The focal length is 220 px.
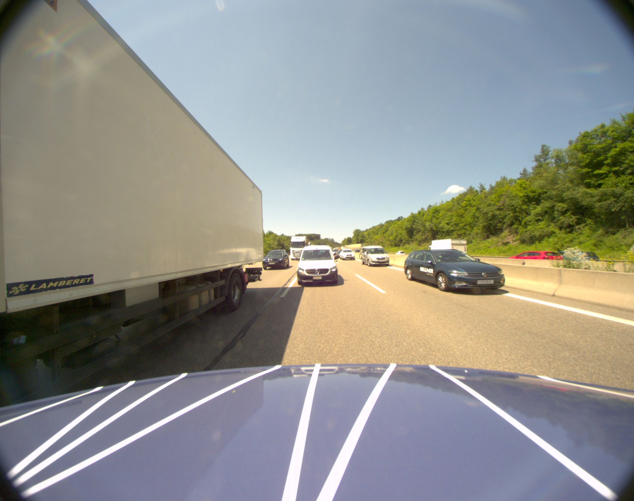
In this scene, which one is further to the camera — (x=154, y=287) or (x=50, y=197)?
(x=154, y=287)

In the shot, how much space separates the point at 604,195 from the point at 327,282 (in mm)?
38530

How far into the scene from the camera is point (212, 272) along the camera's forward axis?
14.8 ft

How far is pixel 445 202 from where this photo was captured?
76000 millimetres

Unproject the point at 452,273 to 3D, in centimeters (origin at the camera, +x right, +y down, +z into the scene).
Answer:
(450, 68, 743)

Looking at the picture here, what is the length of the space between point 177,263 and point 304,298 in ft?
16.1

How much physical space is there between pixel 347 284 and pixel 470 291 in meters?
4.82

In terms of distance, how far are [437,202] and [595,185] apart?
4437cm

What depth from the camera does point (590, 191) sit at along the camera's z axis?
2737cm

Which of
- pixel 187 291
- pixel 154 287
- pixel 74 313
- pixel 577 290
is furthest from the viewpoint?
pixel 577 290

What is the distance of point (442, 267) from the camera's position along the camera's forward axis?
802 centimetres

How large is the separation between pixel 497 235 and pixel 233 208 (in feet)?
184

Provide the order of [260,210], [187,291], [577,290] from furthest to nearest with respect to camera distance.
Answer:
[260,210] > [577,290] > [187,291]

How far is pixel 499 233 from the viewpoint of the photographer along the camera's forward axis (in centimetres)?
4609

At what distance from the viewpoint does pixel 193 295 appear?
4111 millimetres

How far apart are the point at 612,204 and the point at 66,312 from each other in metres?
43.8

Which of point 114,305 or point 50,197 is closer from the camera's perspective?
point 50,197

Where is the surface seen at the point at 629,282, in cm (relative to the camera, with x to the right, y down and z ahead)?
(686, 65, 491)

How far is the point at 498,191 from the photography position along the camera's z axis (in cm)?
4670

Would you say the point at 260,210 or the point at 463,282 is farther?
the point at 260,210

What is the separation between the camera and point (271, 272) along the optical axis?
17.5 metres

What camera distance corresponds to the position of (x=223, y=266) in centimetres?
508

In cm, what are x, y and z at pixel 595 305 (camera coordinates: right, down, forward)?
(667, 126, 535)
